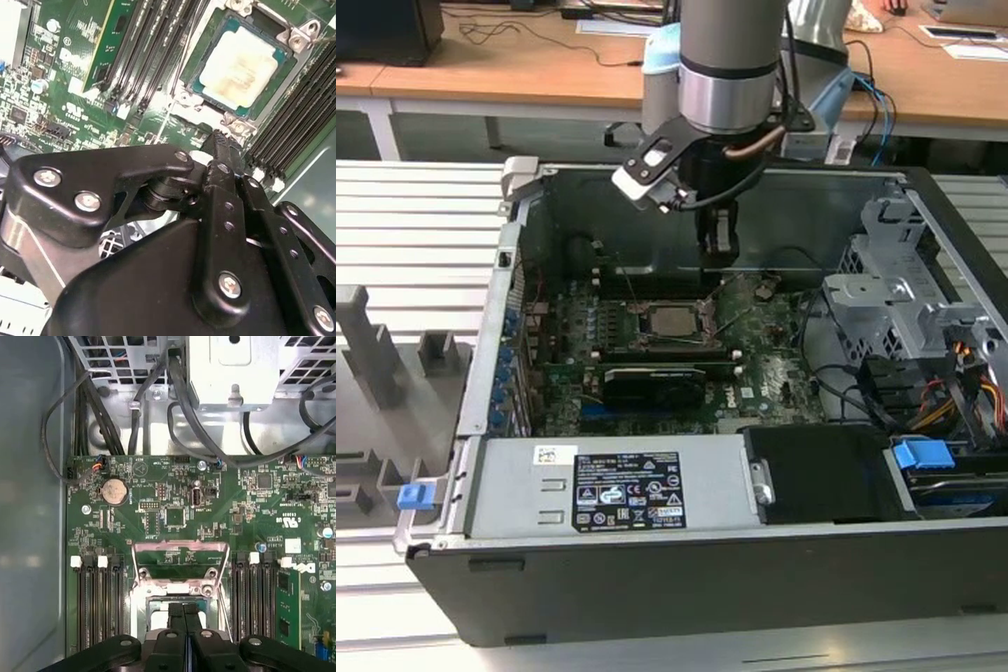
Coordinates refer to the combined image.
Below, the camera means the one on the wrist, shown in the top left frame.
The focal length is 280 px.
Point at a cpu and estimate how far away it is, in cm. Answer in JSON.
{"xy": [241, 63], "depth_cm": 18.5}
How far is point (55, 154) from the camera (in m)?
0.078
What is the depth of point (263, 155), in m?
0.228
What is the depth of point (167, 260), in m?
0.068
